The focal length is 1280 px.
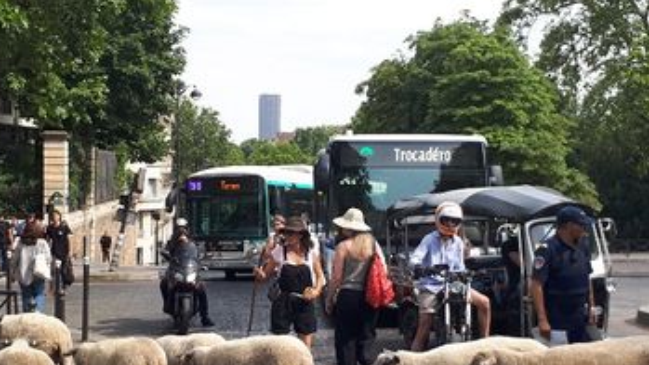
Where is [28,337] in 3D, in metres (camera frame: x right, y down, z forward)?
(-2.48, 1.30, 10.67)

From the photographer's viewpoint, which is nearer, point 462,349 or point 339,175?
point 462,349

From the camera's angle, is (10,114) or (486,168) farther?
(486,168)

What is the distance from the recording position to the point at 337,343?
12.0 metres

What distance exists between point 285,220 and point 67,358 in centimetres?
292

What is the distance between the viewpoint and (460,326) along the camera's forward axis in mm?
13805

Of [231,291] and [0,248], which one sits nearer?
[231,291]

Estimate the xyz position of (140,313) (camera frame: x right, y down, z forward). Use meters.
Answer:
(-3.33, 2.37, 23.00)

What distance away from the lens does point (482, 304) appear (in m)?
13.2

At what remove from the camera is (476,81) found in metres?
62.1

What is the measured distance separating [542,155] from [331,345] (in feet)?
148

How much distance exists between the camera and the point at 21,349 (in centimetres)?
923

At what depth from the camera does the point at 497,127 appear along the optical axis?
200ft

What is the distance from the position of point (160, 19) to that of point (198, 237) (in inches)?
296

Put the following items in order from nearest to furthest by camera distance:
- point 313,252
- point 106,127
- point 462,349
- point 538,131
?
point 462,349
point 313,252
point 106,127
point 538,131

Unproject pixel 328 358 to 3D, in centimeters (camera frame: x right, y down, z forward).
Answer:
(5, 215, 1561)

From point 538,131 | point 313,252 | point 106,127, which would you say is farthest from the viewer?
point 538,131

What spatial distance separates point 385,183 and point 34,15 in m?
6.64

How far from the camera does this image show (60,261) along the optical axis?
21.1m

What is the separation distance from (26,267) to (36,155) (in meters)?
29.8

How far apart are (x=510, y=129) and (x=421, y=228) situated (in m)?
42.0

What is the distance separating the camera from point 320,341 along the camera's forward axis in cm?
1769

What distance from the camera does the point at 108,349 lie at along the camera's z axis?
994 cm
